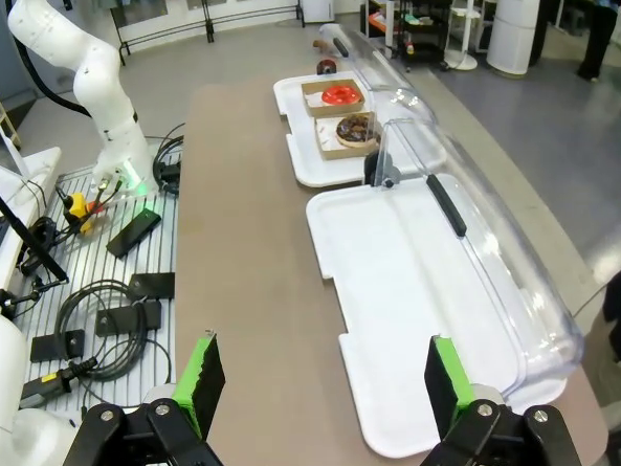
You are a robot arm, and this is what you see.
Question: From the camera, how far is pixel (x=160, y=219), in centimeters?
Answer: ~91.2cm

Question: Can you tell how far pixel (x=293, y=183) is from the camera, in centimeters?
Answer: ~74.9cm

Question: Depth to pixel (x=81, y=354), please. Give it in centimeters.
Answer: ~66.4cm

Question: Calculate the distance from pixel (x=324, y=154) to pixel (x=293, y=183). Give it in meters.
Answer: ~0.091m

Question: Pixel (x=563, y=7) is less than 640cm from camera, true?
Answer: yes

